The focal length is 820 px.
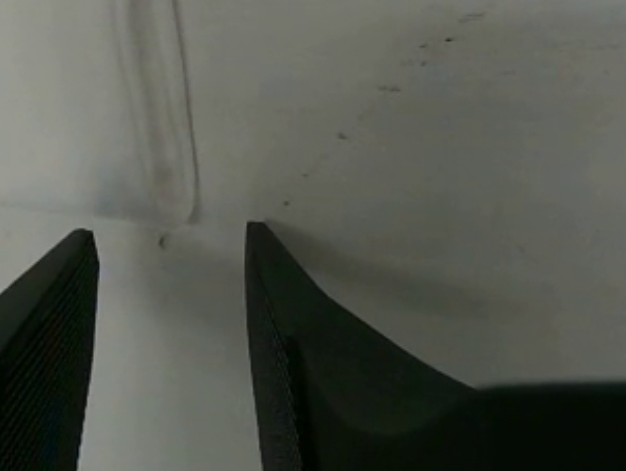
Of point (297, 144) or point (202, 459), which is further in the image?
point (202, 459)

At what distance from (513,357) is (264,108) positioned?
0.190 feet

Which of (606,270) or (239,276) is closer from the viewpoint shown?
(606,270)

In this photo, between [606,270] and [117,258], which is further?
[117,258]

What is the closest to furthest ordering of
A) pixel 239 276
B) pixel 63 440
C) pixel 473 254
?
pixel 63 440 < pixel 473 254 < pixel 239 276

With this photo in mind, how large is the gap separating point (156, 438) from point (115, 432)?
0.011 m

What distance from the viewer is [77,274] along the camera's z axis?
4.86 inches

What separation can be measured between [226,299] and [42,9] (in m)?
0.070

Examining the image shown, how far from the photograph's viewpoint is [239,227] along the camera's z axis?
154 millimetres

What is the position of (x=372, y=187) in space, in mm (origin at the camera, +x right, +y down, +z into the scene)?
(10, -8, 140)

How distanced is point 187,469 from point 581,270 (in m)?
0.093

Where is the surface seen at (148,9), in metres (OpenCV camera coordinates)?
(-0.031, -0.042, 0.148)

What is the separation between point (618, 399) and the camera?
0.119ft

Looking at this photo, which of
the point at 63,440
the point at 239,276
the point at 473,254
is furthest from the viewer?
the point at 239,276

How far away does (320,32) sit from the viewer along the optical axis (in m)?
0.136

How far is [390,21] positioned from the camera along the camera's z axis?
13.0cm

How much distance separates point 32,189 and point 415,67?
91mm

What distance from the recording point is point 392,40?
0.131 metres

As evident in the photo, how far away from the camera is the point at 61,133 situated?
0.166 m

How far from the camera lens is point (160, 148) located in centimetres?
15.6

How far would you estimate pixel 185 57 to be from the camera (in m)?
0.148

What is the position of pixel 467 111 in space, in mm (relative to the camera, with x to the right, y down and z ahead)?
(24, -19, 130)

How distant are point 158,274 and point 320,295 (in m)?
0.064
